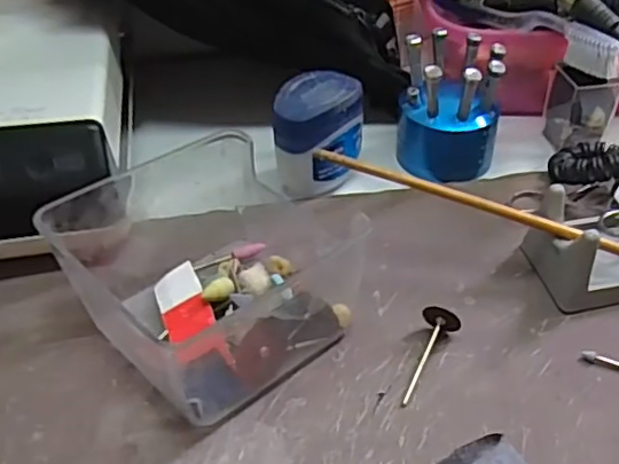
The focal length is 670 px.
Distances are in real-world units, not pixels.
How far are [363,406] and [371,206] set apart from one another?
0.436 ft

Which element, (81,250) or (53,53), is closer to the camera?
(81,250)

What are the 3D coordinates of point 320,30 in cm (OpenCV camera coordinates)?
(0.9, -11.0, 38.7)

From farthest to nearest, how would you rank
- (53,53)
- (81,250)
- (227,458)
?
(53,53) → (81,250) → (227,458)

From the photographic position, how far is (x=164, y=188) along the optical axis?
317 millimetres

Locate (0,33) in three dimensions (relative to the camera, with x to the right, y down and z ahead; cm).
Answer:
(-15.2, -9.9, 38.3)

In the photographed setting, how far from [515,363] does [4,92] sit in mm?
263

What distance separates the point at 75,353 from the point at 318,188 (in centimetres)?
15.4

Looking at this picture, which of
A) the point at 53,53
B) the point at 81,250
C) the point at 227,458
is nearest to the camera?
the point at 227,458

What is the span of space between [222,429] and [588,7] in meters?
0.28

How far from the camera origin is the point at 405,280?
0.33m

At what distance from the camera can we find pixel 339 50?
39.9 cm

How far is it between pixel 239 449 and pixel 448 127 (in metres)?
0.21

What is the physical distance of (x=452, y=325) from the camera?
11.53 inches

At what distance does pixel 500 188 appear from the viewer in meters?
0.38

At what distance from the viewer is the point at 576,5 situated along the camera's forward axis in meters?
0.35

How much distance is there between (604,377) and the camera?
0.902 feet

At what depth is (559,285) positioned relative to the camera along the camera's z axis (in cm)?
30.6

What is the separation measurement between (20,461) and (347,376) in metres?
0.13

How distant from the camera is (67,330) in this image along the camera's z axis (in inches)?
12.35

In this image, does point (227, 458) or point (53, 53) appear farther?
point (53, 53)

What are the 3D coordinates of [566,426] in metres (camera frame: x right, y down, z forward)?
(0.107, 0.081, 0.259)
